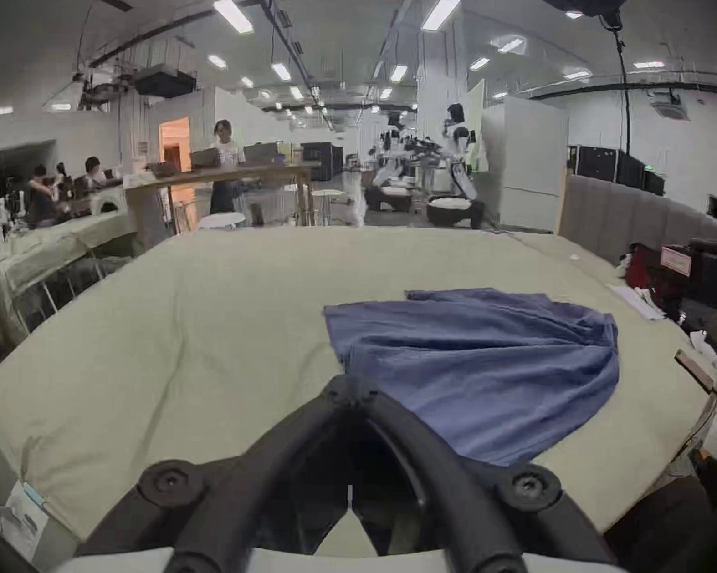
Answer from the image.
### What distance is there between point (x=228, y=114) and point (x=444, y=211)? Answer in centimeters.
659.4 cm

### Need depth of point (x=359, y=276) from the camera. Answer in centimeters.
66.3 cm

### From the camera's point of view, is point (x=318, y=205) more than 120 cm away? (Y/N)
Y

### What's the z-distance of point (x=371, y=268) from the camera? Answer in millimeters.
709 mm

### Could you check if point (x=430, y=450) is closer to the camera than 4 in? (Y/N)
Y

